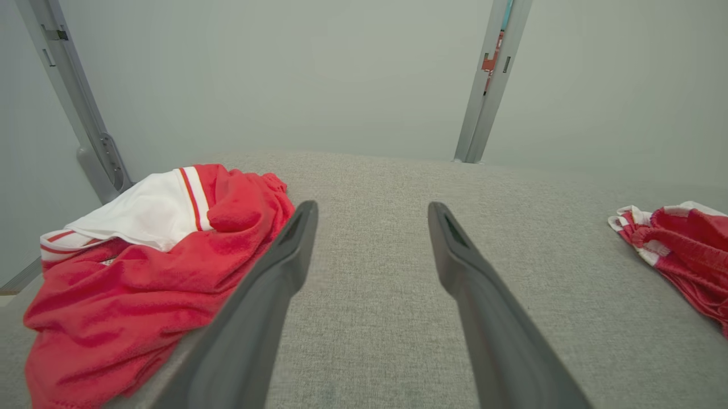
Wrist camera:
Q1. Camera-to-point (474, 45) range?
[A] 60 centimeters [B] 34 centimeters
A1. [A] 60 centimeters

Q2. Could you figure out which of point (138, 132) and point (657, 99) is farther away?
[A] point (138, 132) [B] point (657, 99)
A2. [A] point (138, 132)

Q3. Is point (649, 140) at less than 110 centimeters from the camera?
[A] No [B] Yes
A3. [B] Yes

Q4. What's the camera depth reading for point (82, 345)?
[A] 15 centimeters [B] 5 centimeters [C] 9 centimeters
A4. [A] 15 centimeters

